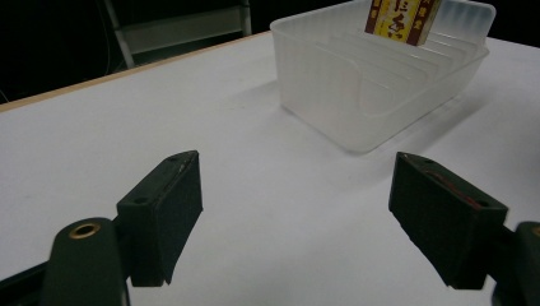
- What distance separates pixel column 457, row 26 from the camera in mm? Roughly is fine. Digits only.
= 335
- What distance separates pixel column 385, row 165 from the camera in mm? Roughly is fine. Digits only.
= 258
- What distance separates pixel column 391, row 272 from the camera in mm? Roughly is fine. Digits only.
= 184
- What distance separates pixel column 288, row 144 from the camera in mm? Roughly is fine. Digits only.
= 282
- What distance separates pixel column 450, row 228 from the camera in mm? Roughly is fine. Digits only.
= 73
